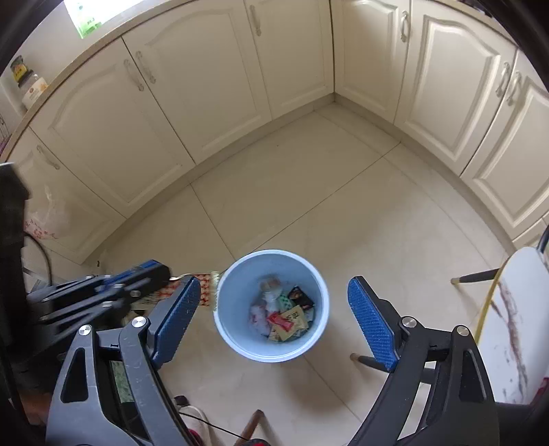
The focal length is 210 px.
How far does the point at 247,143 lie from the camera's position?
1.035 meters

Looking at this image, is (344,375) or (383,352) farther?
(344,375)

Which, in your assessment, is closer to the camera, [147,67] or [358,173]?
[147,67]

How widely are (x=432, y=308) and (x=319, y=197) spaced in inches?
24.96

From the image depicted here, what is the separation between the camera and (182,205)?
946mm

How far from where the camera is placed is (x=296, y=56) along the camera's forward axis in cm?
76.0

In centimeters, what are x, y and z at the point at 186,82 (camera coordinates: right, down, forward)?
(-31.7, -51.5, 61.7)

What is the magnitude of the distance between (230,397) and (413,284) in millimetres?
753

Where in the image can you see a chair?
(515, 308)

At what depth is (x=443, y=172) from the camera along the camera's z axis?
0.750m

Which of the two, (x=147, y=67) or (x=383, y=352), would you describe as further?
(x=147, y=67)

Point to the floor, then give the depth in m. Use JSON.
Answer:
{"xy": [292, 191], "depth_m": 0.886}

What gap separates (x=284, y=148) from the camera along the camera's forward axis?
1013 mm

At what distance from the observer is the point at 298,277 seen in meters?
0.582

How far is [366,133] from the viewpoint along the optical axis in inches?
38.72

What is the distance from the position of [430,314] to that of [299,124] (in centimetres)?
110.5

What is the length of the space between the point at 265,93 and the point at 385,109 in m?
0.593

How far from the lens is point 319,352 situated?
22.74 inches

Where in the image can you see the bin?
(270,260)

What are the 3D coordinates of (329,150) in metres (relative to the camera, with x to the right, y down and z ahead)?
(0.281, -0.343, 0.960)
